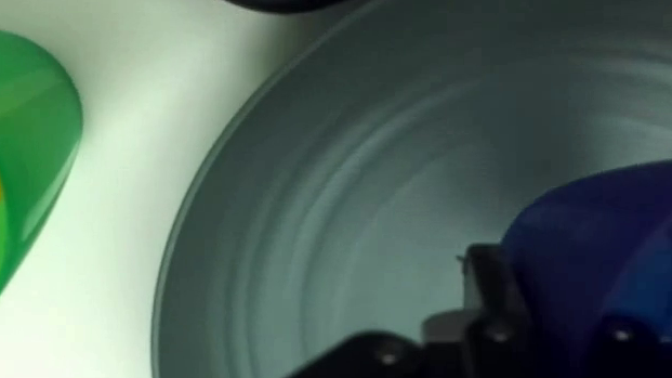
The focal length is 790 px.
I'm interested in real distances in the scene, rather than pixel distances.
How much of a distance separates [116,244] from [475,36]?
0.132 meters

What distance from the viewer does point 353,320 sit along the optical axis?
10.26 inches

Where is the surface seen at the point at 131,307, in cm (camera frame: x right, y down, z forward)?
(-6.8, 4.0, 26.8)

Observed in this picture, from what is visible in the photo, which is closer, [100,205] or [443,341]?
[443,341]

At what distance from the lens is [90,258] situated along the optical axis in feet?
0.863

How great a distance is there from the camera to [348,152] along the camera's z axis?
0.237 meters

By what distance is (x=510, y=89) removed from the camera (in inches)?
9.04

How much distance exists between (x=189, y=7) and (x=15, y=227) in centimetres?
8.9

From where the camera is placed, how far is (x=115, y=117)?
24.6cm

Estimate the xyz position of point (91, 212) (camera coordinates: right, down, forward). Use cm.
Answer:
(-7.8, 0.8, 25.7)

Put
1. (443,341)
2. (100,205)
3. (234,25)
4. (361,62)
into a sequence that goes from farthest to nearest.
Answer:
(100,205), (234,25), (361,62), (443,341)

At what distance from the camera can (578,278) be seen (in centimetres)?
13.4

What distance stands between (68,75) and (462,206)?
0.412ft

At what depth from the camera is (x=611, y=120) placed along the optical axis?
23.2 cm

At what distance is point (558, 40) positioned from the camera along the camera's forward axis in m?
0.219

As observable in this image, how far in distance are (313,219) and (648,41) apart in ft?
0.360

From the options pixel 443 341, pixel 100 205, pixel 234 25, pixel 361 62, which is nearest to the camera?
pixel 443 341

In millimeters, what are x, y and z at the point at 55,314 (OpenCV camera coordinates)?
(-94, 42, 271)

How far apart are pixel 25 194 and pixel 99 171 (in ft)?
0.244

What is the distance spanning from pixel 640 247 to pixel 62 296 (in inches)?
8.00

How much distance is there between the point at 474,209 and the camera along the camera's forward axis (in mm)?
246

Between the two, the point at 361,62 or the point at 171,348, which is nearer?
the point at 361,62

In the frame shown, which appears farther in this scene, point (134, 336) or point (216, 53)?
point (134, 336)
